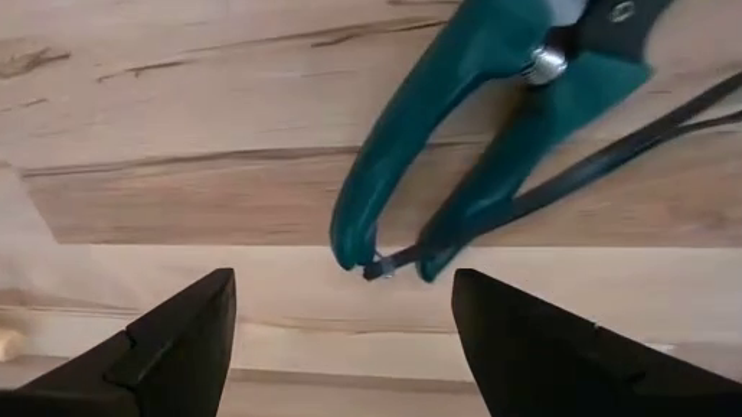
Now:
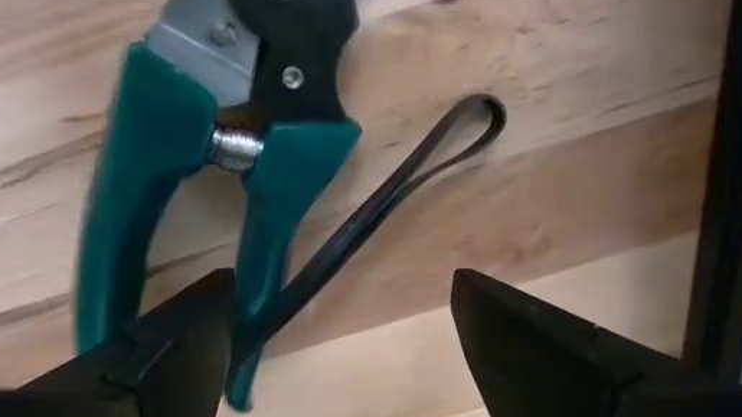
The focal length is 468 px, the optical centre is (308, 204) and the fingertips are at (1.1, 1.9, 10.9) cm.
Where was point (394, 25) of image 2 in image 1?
out of view
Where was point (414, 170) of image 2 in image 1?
[686, 118]
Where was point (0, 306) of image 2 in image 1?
[262, 144]
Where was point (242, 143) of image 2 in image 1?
[552, 61]
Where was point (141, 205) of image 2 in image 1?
[463, 92]
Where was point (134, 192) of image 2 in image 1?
[464, 80]
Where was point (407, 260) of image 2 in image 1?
[613, 199]
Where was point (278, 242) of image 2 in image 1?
[535, 152]
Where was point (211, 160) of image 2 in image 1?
[523, 70]
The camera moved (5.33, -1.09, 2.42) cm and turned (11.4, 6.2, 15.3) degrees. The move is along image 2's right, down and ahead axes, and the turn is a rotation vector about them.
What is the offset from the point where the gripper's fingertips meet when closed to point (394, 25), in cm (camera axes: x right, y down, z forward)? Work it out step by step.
Same point in image 1: out of view, so can't triangulate
Estimated depth ≈ 10.2 cm
Right of the camera = (x - centre x) * depth / focal length = (394 - 308) * 10.2 / 468 = 1.9 cm
Down from the camera = (y - centre y) * depth / focal length = (25 - 204) * 10.2 / 468 = -3.9 cm
Offset = (right, down, depth) - fingertips = (1.9, -3.9, 10.2) - (1.1, 1.9, 10.9) = (0.8, -5.8, -0.7) cm
Between the fingers? no
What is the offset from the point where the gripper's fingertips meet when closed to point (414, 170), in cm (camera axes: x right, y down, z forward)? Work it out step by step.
Same point in image 1: (686, 118)
Lens distortion: small
Without the rotation = (686, 118) rotated by (-11.4, -6.2, -15.3) degrees = (579, 134)
Disparity in x = 579 - 414 = 165 px
Pixels from centre = 579 - 308 = 271 px
Depth = (focal length * move right - pixels from centre * move ahead) / disparity = (468 * 5.33 - 271 * 2.42) / 165 = (2494.44 - 655.82) / 165 = 1838.62 / 165 = 11.1 cm
Right of the camera = (x - centre x) * depth / focal length = (414 - 308) * 11.1 / 468 = 2.5 cm
Down from the camera = (y - centre y) * depth / focal length = (170 - 204) * 11.1 / 468 = -0.8 cm
Offset = (right, down, depth) - fingertips = (2.5, -0.8, 11.1) - (1.1, 1.9, 10.9) = (1.4, -2.7, 0.2) cm
Between the fingers? no
